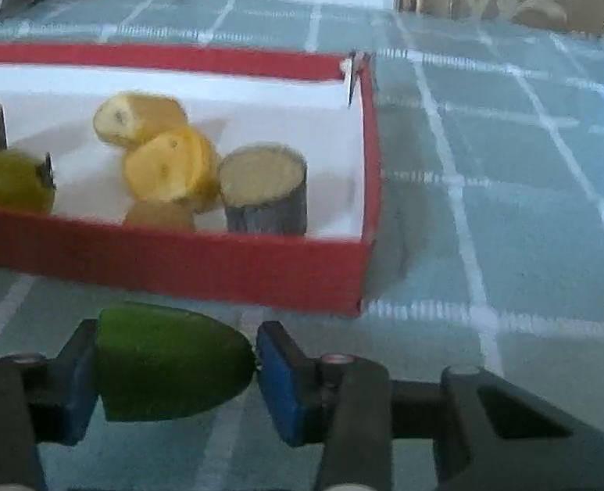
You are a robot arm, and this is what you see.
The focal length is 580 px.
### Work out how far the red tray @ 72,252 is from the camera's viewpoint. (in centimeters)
Roughly 21 cm from the viewpoint.

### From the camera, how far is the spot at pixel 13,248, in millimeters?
207 mm.

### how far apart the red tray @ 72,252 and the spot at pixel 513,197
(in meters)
Roughly 0.23 m.

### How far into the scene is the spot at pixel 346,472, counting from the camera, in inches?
3 in or so.

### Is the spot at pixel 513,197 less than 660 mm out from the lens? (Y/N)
Y

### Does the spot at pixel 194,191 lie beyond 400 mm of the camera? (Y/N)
N

